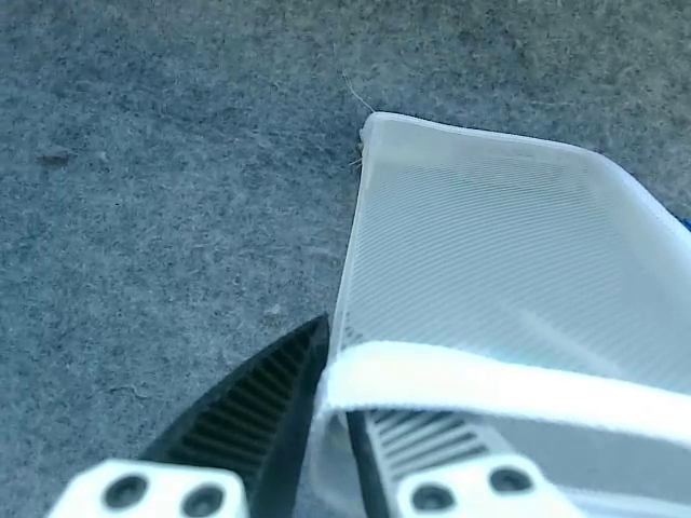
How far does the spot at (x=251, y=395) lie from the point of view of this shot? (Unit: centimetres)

It's 10.4 cm away.

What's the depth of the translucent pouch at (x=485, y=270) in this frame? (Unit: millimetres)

It's roughly 245 mm from the lens.

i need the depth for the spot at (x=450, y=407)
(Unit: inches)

3.7 in, roughly.

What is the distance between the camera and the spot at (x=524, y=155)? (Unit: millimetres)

261 mm, roughly.

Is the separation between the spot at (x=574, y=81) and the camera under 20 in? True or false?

True.

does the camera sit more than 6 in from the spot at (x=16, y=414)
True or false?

True.

